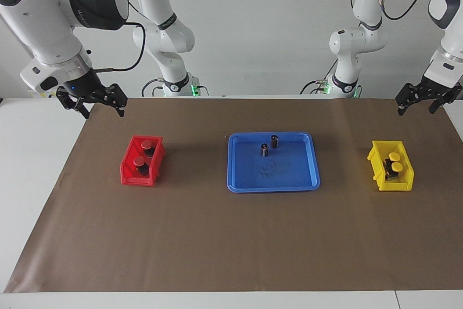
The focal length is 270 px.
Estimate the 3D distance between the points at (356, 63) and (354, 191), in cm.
59.1
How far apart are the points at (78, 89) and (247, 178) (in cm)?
58.4
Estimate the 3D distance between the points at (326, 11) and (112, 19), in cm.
133.6
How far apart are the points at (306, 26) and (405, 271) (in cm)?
138.4
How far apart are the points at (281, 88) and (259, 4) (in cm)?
64.4
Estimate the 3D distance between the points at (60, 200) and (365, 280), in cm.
103.8
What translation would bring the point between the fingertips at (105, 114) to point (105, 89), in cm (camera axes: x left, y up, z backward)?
-4.9, 5.0, 8.1
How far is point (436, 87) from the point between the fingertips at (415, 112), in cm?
13.3
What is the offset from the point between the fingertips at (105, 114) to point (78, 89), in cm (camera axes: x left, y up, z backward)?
-1.8, 3.9, 13.5
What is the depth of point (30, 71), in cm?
54.1
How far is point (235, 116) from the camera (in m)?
1.177
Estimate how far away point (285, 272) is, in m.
0.814
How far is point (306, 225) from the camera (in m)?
0.900
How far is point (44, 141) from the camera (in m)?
1.078
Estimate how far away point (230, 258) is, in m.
0.836
